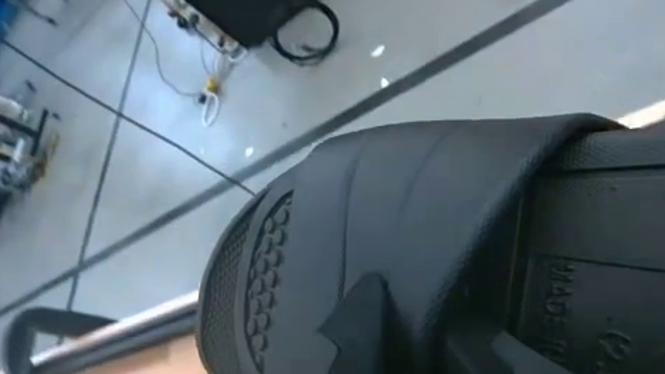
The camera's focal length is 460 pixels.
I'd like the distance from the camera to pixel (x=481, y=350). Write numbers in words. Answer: seven centimetres
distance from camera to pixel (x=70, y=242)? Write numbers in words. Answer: three hundred fourteen centimetres
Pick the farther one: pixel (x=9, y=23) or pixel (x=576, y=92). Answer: pixel (x=9, y=23)
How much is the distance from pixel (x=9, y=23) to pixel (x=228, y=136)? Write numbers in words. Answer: three hundred eighty-two centimetres
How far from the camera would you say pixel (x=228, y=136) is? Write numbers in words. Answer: two hundred thirty-seven centimetres
